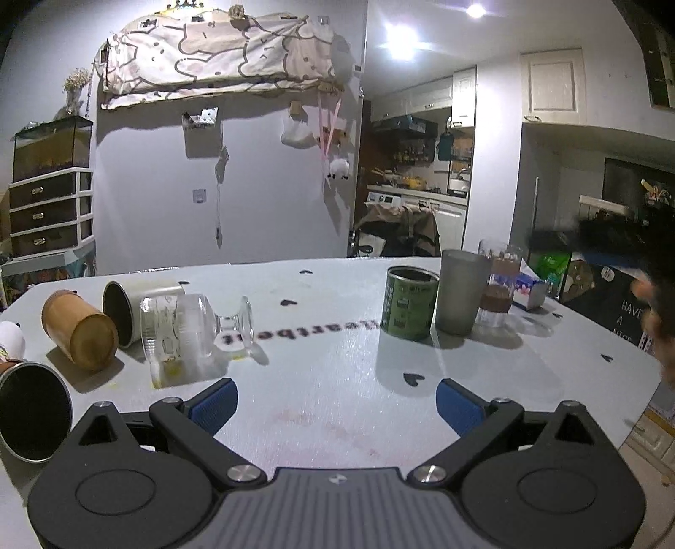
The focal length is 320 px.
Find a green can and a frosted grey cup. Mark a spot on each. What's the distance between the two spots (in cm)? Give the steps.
Green can: at (411, 290), depth ≈ 38.7 cm
Frosted grey cup: at (465, 271), depth ≈ 39.3 cm
Difference across the image ≈ 8.2 cm
Depth difference = 39.3 − 38.7 = 0.6 cm
Straight-line distance = √(difference across the image² + depth difference²) = √(8.2² + 0.6²) = 8.2 cm
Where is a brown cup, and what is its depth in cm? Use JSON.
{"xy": [83, 332], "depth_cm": 25.2}
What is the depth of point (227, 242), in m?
1.219
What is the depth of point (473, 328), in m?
0.451
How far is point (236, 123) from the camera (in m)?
1.034
